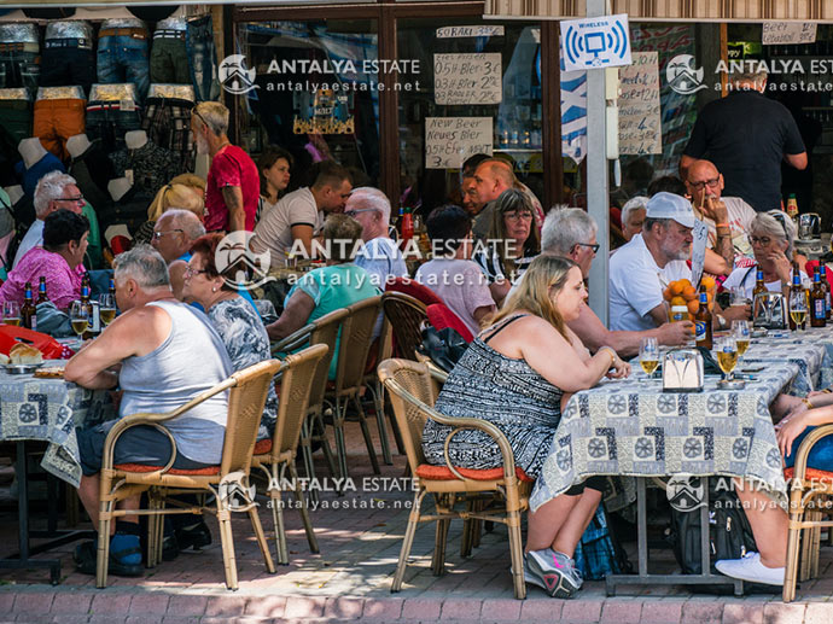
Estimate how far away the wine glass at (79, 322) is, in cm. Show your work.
Edges: (80, 300), (78, 337)
Actual size ~ 17.9 cm
Size in the image = sqrt((80 - 78)**2 + (337 - 300)**2) = 37 px
Focal length ~ 2900 px
Distance from the camera = focal length * actual size / size in the image = 2900 * 17.9 / 37 = 1403.0 cm
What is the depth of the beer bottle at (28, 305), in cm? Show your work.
Edges: (28, 282), (28, 329)
Actual size ~ 24.5 cm
Size in the image = 329 - 282 = 47 px
Distance from the camera = focal length * actual size / size in the image = 2900 * 24.5 / 47 = 1511.7 cm
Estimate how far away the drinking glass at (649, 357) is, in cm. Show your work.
Edges: (648, 337), (648, 376)
Actual size ~ 14.8 cm
Size in the image = 376 - 337 = 39 px
Distance from the camera = focal length * actual size / size in the image = 2900 * 14.8 / 39 = 1100.5 cm
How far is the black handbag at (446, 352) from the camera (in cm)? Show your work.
Edges: (422, 330), (460, 358)
Actual size ~ 19.9 cm
Size in the image = sqrt((460 - 422)**2 + (358 - 330)**2) = 47 px
Distance from the camera = focal length * actual size / size in the image = 2900 * 19.9 / 47 = 1227.9 cm
